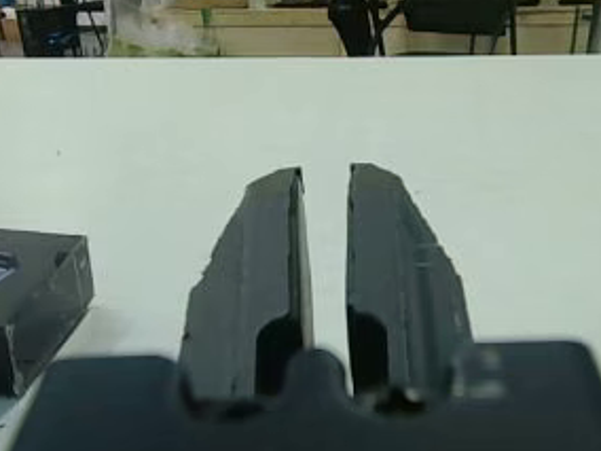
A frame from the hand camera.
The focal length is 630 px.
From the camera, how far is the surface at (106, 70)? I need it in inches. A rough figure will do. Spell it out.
twenty-seven inches
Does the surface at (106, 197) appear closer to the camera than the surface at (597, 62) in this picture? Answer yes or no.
yes
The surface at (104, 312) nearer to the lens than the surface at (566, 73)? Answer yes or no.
yes
